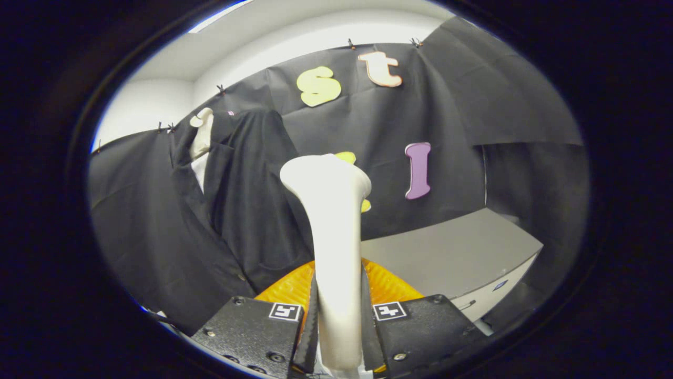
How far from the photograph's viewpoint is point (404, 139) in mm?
711

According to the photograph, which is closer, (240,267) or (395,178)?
(240,267)

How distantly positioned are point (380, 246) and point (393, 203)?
33.4 cm

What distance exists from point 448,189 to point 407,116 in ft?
1.540

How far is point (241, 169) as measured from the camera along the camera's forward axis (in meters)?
0.299

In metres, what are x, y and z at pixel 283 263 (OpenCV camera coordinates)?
(-0.124, 0.177, 0.316)

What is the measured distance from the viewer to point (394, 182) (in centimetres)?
75.8

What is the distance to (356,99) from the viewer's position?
2.243ft

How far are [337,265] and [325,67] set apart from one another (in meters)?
0.996

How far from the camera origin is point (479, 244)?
315 millimetres

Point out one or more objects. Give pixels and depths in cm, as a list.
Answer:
- steamer (332, 237): 12.2 cm

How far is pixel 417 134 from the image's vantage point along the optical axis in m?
0.701

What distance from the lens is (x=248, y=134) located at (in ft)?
0.989

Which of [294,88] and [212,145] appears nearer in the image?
[212,145]

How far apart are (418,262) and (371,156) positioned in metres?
0.534

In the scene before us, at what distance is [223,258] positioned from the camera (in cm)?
32.2

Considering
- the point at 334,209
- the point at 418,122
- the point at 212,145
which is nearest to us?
the point at 334,209

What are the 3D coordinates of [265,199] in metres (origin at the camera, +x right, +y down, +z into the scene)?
(-0.145, 0.016, 0.303)
